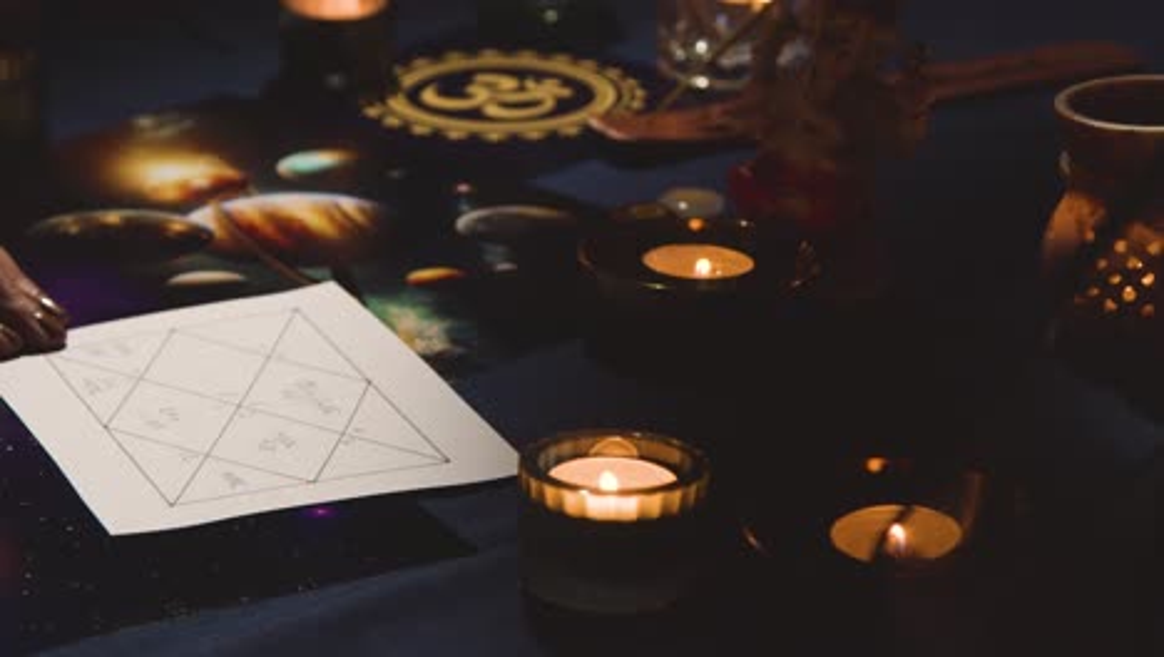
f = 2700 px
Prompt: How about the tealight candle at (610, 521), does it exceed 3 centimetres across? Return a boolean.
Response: True

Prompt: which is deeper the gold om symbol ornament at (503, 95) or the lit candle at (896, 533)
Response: The gold om symbol ornament

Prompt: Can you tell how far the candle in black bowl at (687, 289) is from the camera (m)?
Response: 0.900 metres

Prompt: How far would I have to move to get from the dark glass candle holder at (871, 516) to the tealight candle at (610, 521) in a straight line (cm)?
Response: 8.6 centimetres

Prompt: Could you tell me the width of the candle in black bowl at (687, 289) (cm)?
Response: 7.5 centimetres

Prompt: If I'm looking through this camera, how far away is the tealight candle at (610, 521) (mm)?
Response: 771 millimetres

